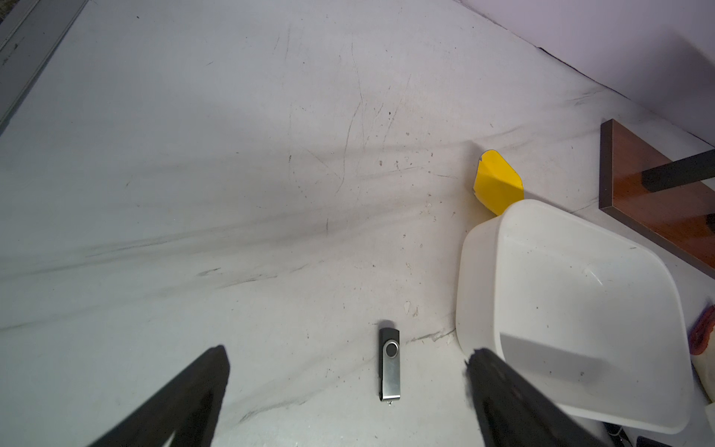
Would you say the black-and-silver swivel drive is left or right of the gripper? The black-and-silver swivel drive? right.
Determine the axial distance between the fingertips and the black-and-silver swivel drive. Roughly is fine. Looks like 8 centimetres.
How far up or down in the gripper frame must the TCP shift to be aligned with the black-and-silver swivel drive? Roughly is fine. Target offset 12 centimetres down.
